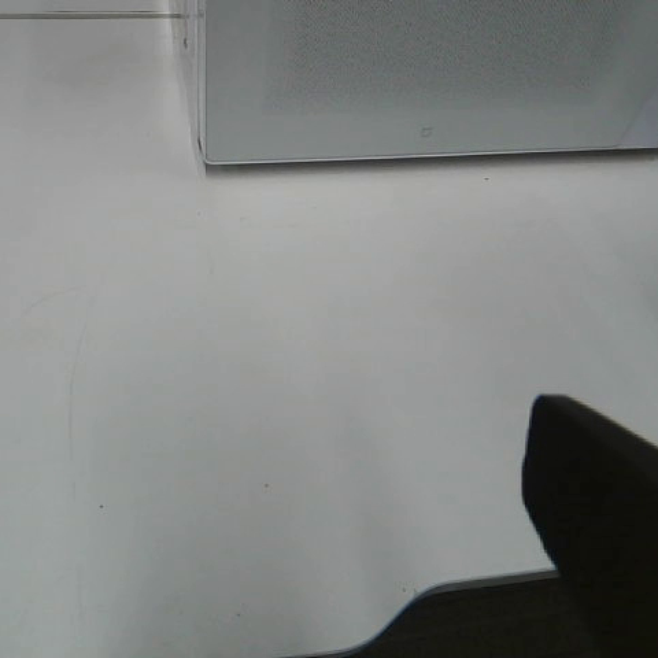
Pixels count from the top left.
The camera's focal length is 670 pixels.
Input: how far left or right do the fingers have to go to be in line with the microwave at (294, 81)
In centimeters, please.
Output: Right: 2.9 cm
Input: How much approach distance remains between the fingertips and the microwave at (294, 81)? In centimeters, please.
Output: 37.9 cm
